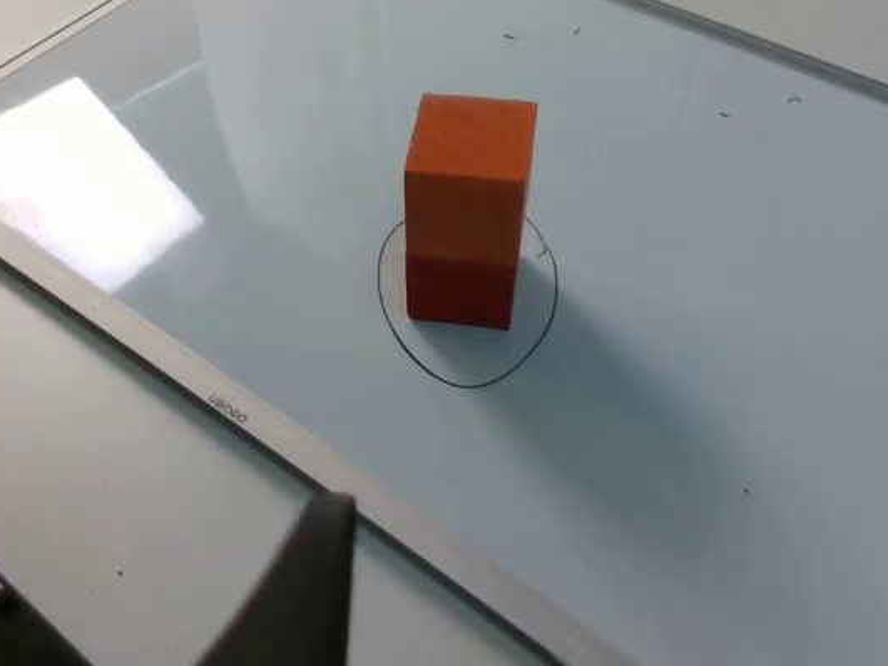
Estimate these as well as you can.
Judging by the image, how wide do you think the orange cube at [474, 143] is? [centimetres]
To grasp the orange cube at [474, 143], the gripper must open about 4.9 cm.
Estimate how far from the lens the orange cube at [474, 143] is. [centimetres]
The orange cube at [474, 143] lies at roughly 41.7 cm from the camera.
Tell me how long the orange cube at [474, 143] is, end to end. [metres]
In the real world, the longest dimension of the orange cube at [474, 143] is about 0.106 m.
